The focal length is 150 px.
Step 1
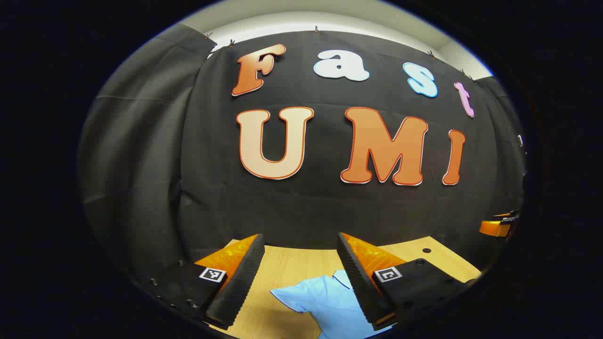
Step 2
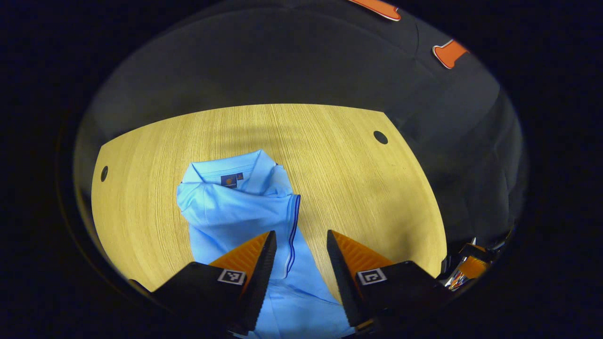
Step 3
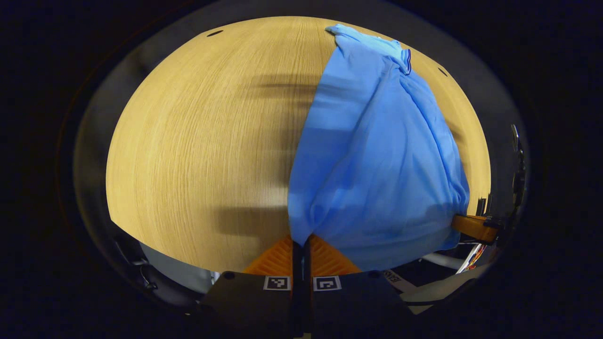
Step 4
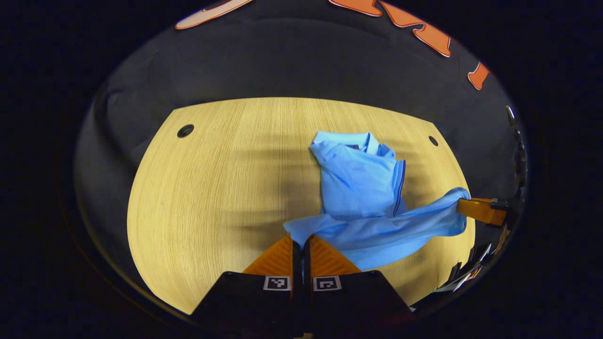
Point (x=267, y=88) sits 0.370 m from the camera.
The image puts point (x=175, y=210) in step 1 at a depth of 0.486 m.
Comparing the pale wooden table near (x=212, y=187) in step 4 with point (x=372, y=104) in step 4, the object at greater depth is point (x=372, y=104) in step 4.
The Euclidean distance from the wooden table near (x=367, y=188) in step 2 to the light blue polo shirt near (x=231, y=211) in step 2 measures 0.269 m.
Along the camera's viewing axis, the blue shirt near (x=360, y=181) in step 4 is 0.283 m out.
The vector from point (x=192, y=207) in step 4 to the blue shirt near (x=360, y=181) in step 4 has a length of 0.348 m.
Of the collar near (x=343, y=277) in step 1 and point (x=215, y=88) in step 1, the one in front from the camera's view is the collar near (x=343, y=277) in step 1.
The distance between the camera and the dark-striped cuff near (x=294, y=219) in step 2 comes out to 0.228 m.
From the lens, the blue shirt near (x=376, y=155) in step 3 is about 0.142 m away.
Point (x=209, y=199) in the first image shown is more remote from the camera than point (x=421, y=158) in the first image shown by 0.186 m.
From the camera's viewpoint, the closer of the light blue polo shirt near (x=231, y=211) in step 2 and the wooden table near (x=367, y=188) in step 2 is the light blue polo shirt.
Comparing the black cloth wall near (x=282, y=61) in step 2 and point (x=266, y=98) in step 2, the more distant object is point (x=266, y=98) in step 2.
